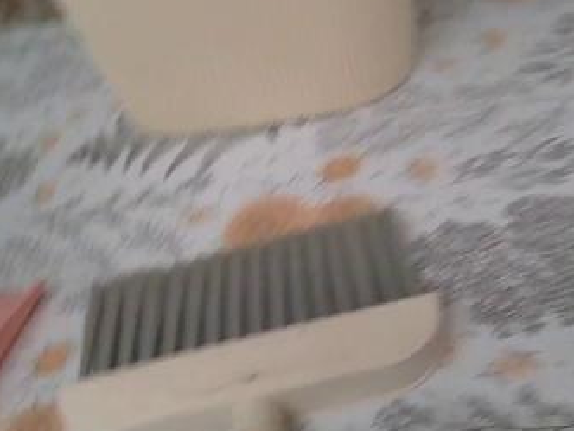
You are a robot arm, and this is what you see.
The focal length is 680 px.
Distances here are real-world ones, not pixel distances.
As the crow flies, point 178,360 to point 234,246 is 86mm.
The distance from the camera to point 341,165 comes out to 375mm.
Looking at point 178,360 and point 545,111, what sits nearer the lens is point 178,360.
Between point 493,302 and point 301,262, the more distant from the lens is point 301,262.
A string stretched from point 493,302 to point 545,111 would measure 137mm.
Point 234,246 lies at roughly 349mm from the camera.
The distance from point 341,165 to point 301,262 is 74mm.
